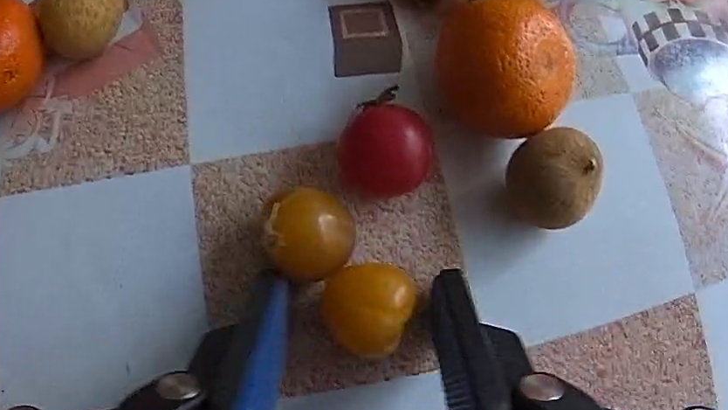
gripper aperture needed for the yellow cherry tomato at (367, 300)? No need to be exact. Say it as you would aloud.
two centimetres
